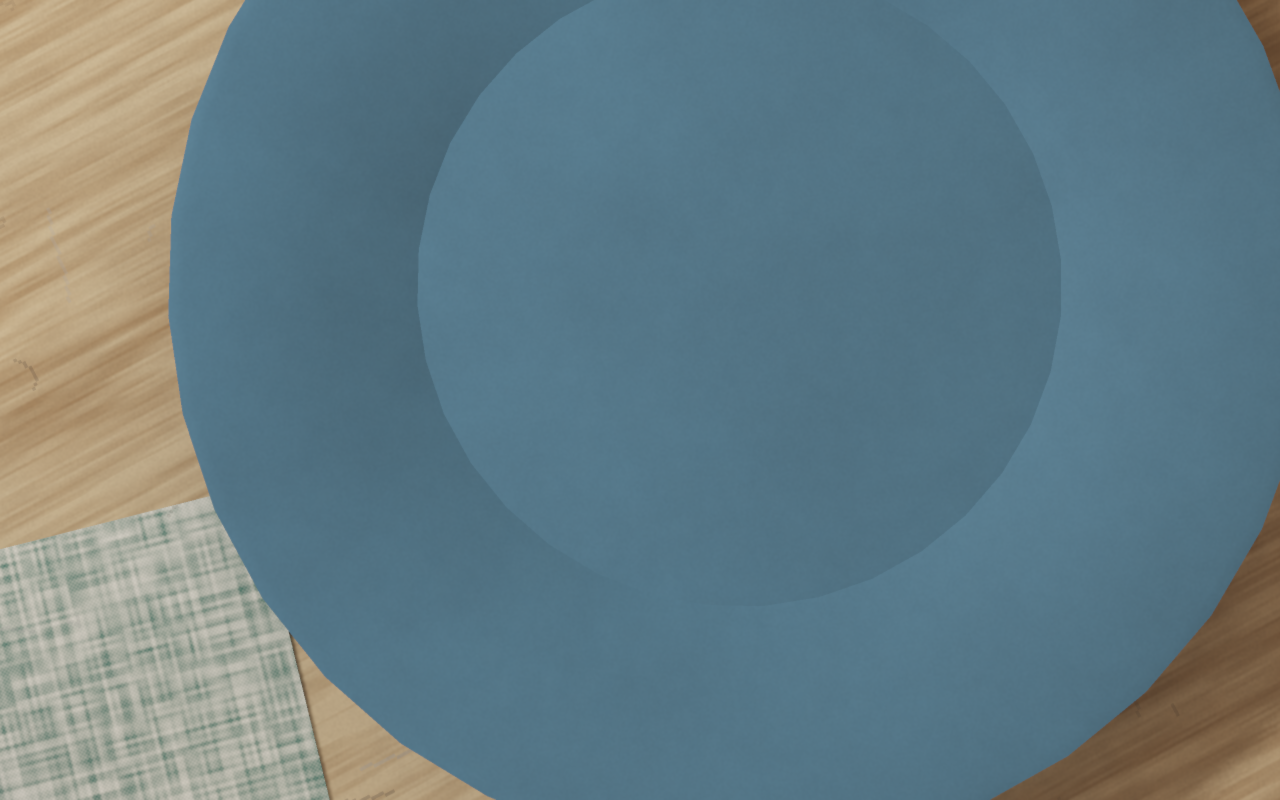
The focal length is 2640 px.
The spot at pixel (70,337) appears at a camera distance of 56.5 cm.
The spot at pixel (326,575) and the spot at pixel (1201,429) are 18.4 cm apart.
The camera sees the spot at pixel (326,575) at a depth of 54.6 cm.
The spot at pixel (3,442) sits 56.3 cm from the camera.
